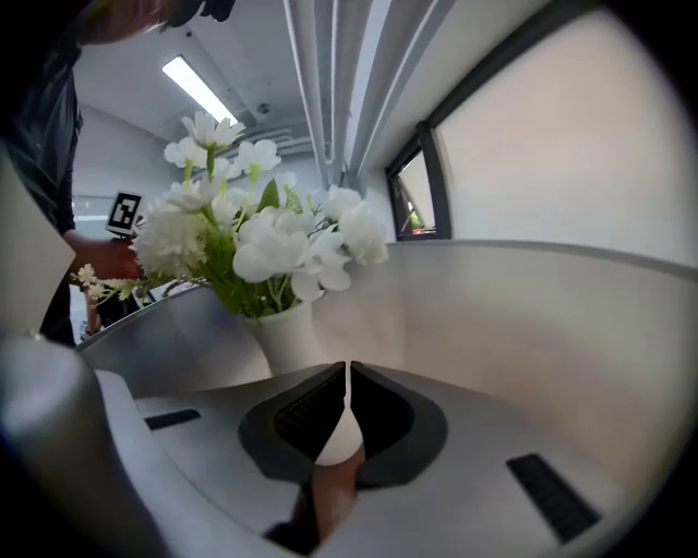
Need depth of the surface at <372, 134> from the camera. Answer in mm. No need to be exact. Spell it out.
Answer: one thousand one hundred eighty-eight millimetres
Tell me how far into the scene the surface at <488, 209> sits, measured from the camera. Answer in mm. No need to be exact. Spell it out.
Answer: six hundred ninety-two millimetres
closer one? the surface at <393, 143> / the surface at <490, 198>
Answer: the surface at <490, 198>
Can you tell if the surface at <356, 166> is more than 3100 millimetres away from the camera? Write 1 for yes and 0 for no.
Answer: 0
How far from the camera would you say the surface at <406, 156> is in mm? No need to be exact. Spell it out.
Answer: one thousand two hundred eight millimetres
